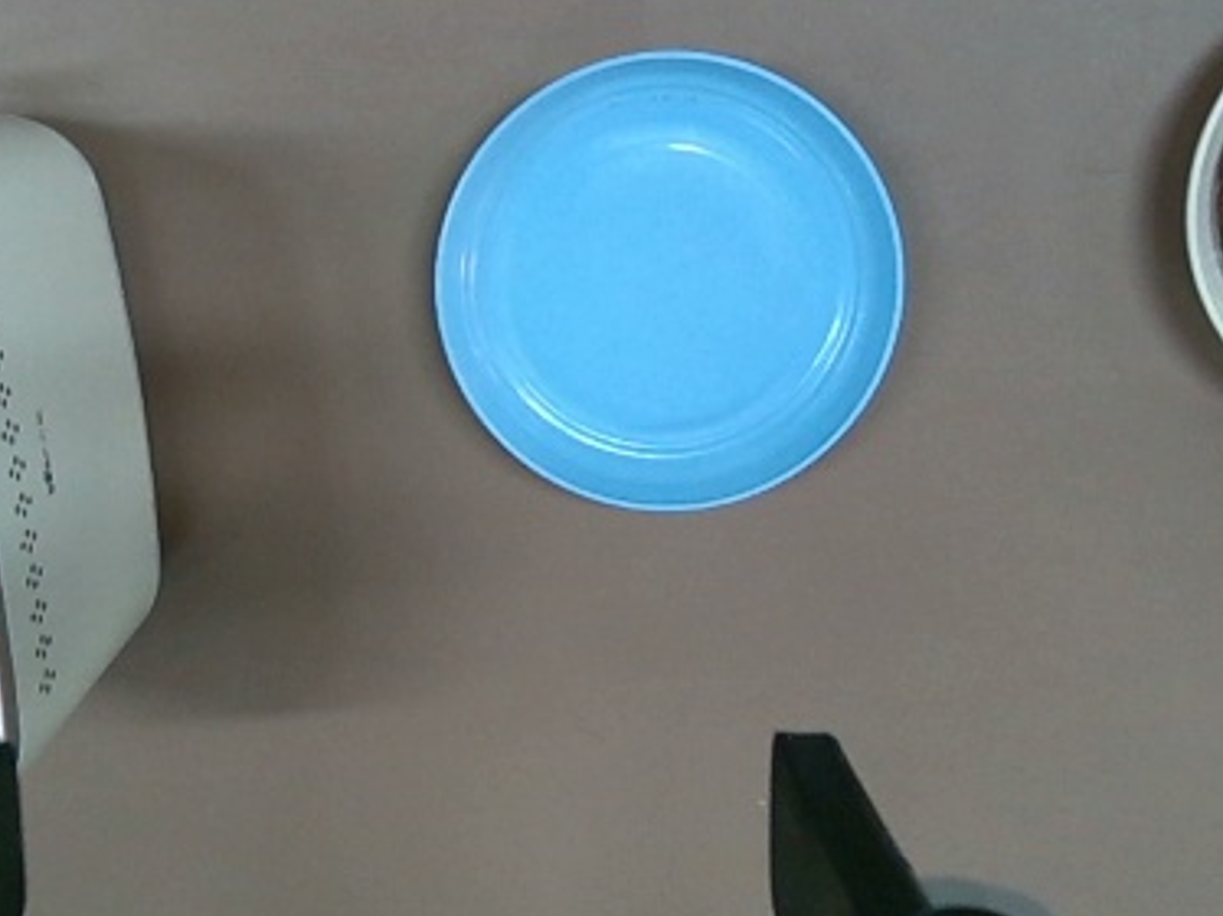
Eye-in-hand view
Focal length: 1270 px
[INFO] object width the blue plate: 20 centimetres
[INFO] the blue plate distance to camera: 55 centimetres
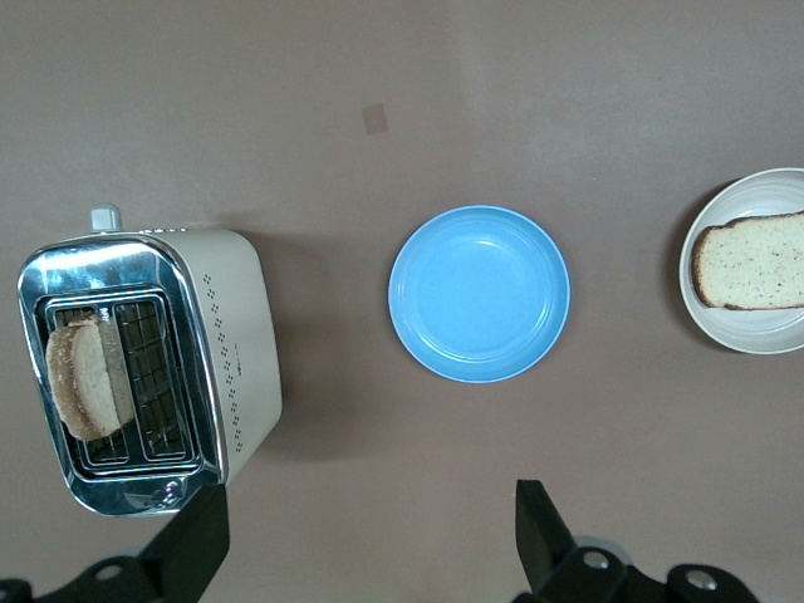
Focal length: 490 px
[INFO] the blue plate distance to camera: 55 centimetres
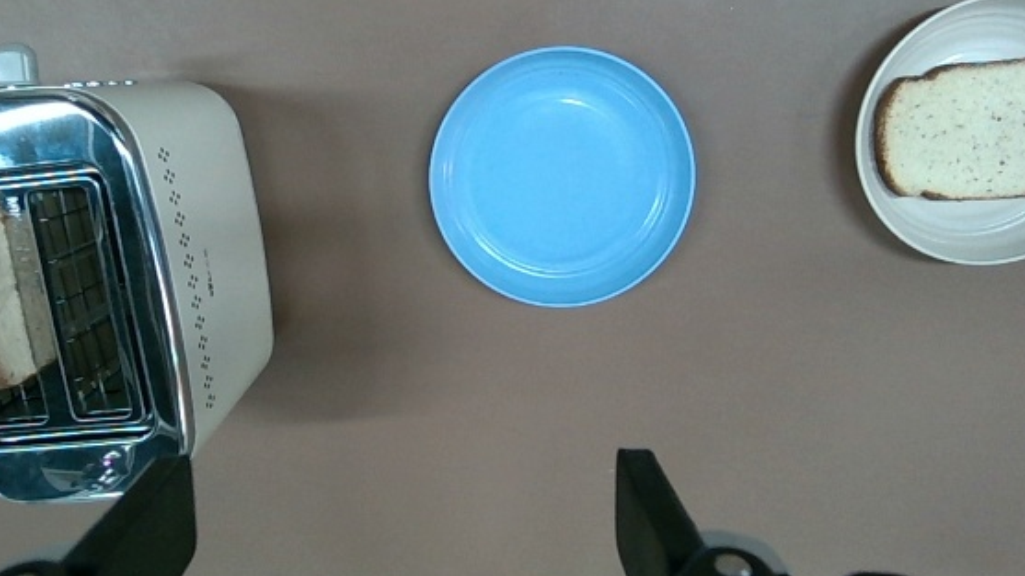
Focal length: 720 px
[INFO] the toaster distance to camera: 39 centimetres
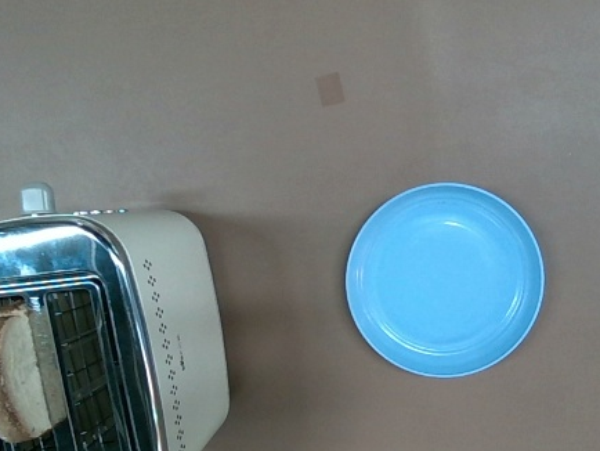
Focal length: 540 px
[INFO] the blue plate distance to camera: 55 centimetres
